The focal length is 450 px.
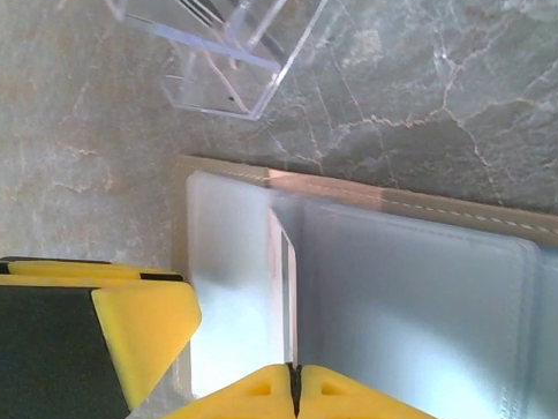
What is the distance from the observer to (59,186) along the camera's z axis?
30.0cm

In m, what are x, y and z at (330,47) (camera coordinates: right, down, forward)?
(0.014, -0.043, 0.121)

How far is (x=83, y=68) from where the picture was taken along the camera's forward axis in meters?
0.24

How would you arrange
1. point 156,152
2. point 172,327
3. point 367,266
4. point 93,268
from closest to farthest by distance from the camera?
point 367,266 → point 172,327 → point 93,268 → point 156,152

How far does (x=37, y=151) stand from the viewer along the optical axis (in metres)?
0.32

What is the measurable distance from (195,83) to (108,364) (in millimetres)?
101

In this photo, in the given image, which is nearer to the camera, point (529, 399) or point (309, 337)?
point (529, 399)

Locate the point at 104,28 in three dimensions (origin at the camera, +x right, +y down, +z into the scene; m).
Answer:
(-0.082, -0.086, 0.218)

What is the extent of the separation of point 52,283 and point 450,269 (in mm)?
103

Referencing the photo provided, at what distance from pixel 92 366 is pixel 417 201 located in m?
0.09

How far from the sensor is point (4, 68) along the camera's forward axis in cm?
35.3

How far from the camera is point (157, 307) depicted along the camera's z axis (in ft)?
0.44

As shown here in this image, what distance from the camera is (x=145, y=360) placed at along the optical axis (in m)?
0.13

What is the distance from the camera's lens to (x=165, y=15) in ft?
0.58

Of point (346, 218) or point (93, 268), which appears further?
point (93, 268)

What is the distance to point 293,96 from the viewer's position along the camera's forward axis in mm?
134

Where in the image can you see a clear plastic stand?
[232, 27]
